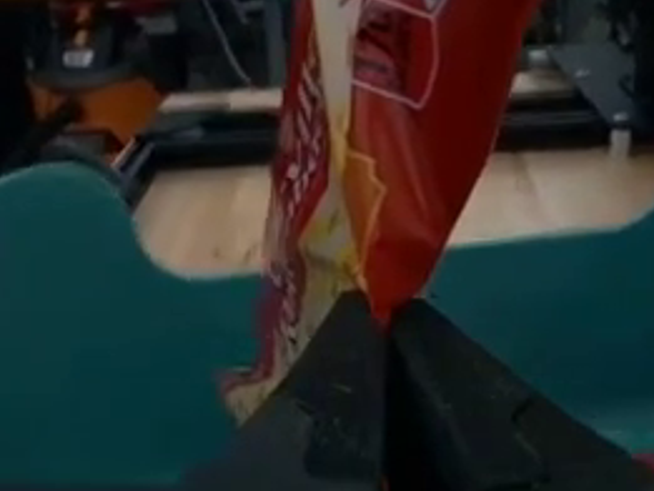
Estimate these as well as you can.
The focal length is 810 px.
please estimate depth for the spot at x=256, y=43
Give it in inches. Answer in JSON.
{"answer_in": 116.5}

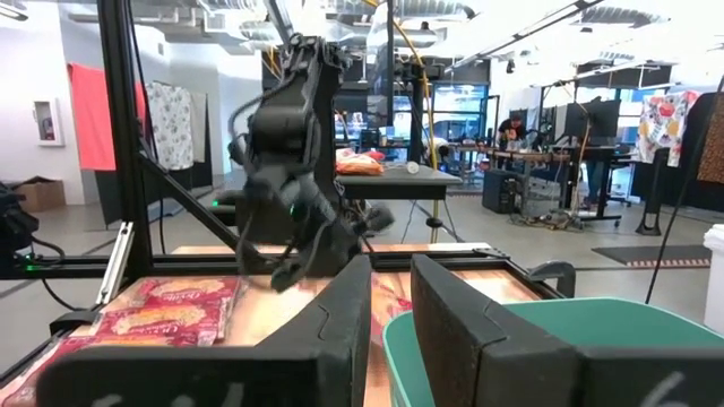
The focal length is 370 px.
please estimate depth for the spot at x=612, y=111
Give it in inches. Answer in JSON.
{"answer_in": 151.7}

